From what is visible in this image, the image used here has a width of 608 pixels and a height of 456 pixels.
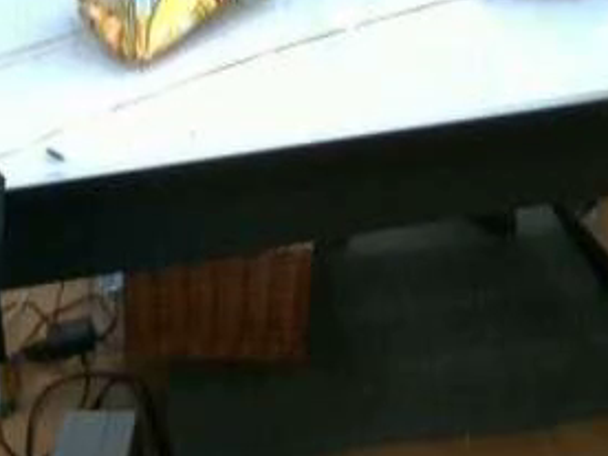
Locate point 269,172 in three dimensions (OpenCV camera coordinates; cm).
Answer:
(-1.4, -1.6, 27.2)

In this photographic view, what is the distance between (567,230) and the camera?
1.431m

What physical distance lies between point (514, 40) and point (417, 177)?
75mm

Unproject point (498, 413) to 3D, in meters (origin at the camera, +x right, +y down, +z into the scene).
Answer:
(0.320, 0.227, 1.230)

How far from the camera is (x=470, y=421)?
1230mm

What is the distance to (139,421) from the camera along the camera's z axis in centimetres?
125.6

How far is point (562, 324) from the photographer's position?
4.104 feet

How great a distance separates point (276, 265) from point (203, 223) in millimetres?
826

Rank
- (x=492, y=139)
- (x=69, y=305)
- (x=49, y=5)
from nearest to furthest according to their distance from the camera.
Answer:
(x=492, y=139) < (x=49, y=5) < (x=69, y=305)

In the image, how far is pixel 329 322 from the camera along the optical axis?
1261 millimetres

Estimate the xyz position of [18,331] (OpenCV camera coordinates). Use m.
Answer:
(-0.587, 0.158, 1.418)

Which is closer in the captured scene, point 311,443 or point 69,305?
point 311,443

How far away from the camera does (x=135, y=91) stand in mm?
301

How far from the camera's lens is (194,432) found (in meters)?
1.153

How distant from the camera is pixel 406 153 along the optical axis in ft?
0.917

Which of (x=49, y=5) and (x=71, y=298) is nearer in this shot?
(x=49, y=5)

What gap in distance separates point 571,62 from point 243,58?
139 millimetres

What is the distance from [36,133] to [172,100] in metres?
0.057

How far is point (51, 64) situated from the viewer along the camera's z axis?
1.061ft

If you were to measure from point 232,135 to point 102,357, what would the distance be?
1.173 meters

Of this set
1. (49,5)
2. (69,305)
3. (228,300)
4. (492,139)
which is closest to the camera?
(492,139)

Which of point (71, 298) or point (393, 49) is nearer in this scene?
point (393, 49)

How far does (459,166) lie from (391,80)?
39 mm
